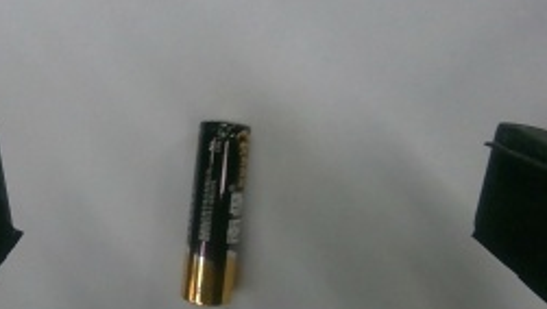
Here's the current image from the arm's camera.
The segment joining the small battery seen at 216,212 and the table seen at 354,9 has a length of 6.7 cm.
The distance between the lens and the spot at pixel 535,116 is 13.0 cm.
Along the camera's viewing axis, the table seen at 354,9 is 13.4 cm out.
